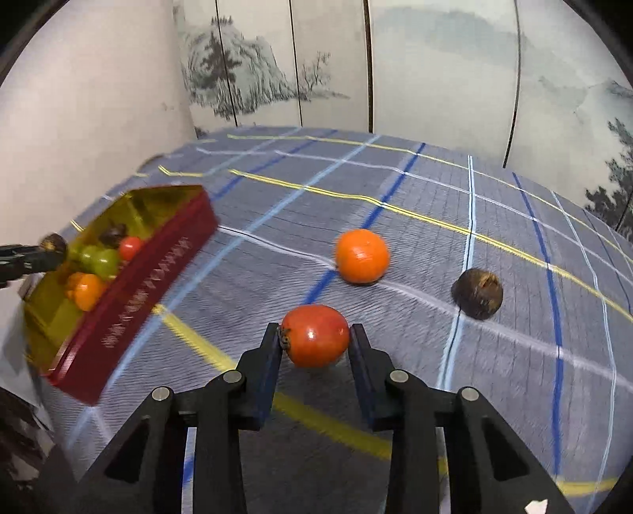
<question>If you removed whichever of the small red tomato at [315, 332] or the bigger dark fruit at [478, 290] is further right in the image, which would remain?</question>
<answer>the small red tomato</answer>
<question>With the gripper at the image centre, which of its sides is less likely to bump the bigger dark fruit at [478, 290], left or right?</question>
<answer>left</answer>
